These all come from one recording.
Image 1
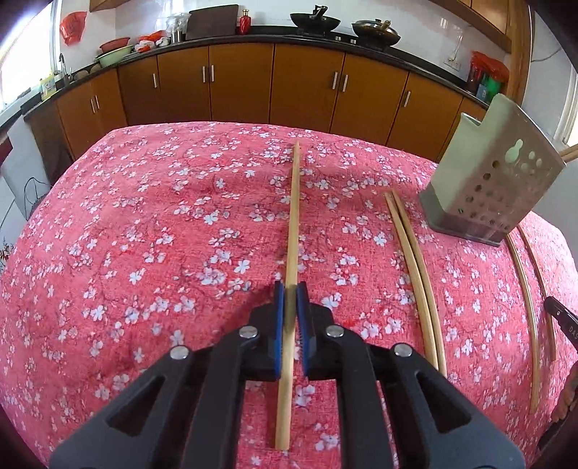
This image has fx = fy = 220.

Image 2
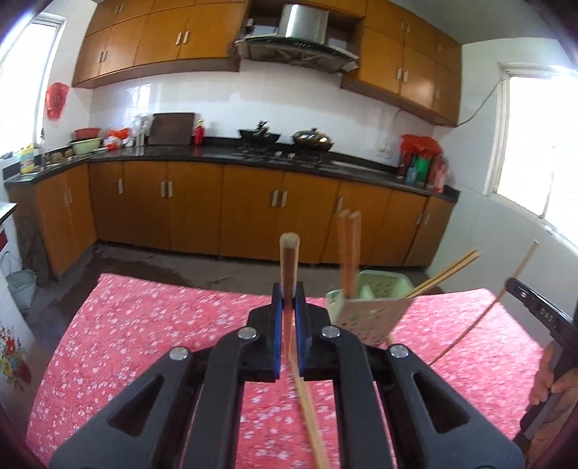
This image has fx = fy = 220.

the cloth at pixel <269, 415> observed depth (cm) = 21.7
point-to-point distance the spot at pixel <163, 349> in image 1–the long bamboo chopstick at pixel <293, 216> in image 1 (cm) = 12.0
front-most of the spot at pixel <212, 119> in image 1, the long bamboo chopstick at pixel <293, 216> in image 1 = long bamboo chopstick at pixel <293, 216> in image 1
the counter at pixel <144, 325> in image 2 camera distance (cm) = 29.6
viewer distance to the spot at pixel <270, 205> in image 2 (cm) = 137.5
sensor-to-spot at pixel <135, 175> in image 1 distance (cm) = 17.5
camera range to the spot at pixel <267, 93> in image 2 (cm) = 151.1
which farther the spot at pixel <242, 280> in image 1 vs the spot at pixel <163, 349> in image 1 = spot at pixel <242, 280> in image 1
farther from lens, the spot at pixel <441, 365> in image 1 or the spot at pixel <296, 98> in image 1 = spot at pixel <296, 98> in image 1
